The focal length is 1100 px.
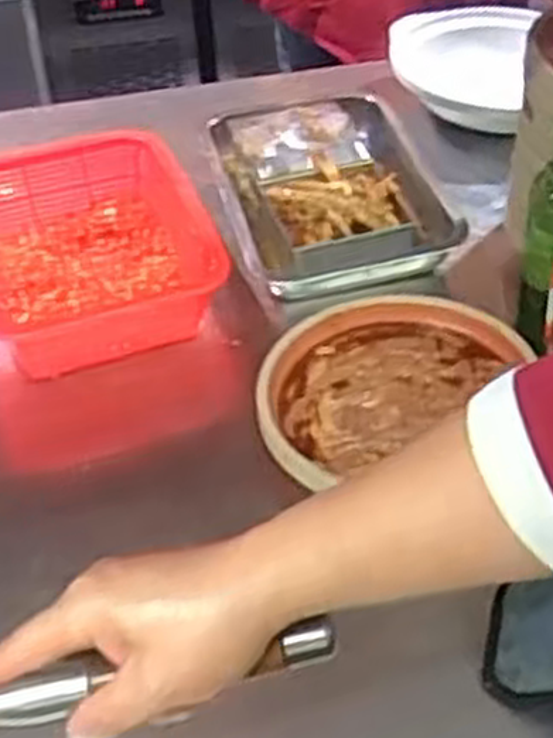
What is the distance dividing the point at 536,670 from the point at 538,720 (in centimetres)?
2.9

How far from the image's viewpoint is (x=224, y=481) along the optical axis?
3.000ft

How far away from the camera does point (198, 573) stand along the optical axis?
519 millimetres

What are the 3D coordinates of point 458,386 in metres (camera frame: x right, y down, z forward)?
(0.148, 0.014, 0.885)

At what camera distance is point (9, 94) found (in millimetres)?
2572

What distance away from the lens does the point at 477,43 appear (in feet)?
4.441

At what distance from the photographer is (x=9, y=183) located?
1116 millimetres

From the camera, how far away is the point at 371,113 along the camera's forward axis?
1.237 meters

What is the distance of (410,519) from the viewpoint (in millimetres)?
515

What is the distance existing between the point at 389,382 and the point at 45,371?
294mm

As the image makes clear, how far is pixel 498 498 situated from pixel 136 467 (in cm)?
48.8

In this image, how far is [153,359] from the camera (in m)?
0.988

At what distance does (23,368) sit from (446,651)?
1.423 ft

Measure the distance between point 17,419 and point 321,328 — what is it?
0.264m

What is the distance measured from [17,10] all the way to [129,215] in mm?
1450

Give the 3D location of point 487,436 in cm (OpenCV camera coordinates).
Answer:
(9.8, 3.1, 50.4)

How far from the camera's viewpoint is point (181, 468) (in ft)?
3.061

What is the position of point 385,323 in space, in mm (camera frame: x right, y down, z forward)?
(95, -41, 949)
